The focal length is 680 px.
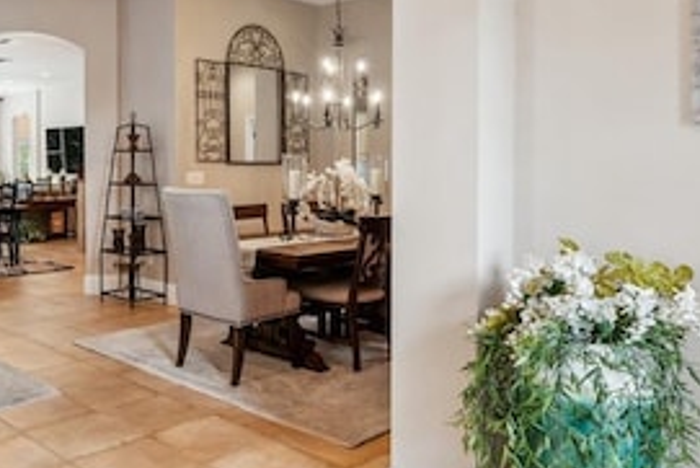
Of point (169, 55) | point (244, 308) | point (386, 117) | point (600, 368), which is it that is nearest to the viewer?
point (600, 368)

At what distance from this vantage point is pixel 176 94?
5.97 m

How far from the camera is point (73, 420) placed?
3.31 m

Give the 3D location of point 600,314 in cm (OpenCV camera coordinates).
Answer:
(60, 19, 196)

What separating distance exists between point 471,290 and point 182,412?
184cm

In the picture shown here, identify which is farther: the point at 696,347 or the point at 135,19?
the point at 135,19

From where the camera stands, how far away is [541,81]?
2396 millimetres

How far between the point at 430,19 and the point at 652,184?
32.9 inches

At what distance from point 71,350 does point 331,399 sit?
1906mm

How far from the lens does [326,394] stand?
3.90m

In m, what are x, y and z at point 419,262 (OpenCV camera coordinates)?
(0.21, 0.08, 2.46)

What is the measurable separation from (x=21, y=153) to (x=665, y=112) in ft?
41.6

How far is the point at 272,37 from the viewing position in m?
6.98

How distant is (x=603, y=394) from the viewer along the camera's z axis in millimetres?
1958

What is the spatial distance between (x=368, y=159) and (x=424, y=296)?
4.65 m

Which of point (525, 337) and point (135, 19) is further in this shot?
point (135, 19)

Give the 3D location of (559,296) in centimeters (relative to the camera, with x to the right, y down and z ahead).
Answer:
(53, 15, 205)

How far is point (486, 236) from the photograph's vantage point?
7.75 feet

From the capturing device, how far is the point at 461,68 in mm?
2301

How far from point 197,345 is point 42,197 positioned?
662 cm

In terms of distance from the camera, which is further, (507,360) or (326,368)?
(326,368)

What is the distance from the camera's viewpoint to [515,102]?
8.00 ft

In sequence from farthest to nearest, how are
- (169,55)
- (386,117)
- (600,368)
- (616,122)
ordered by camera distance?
(386,117) > (169,55) > (616,122) > (600,368)
